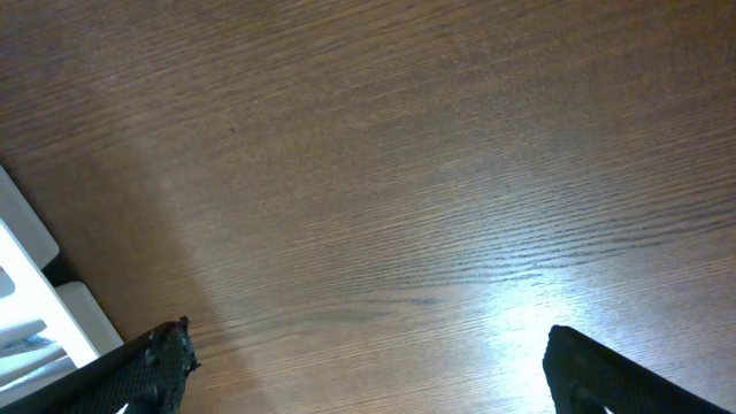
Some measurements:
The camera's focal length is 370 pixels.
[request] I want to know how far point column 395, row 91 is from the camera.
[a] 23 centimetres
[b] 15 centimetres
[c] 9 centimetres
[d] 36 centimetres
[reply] a
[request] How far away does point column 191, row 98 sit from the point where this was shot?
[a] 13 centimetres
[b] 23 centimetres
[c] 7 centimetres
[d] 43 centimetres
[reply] b
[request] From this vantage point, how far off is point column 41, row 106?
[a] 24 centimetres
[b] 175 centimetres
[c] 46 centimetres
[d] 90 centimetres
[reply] a
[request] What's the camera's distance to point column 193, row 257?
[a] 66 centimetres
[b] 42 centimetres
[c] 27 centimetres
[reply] c
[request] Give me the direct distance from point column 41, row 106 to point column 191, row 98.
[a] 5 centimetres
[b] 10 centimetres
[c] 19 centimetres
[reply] b
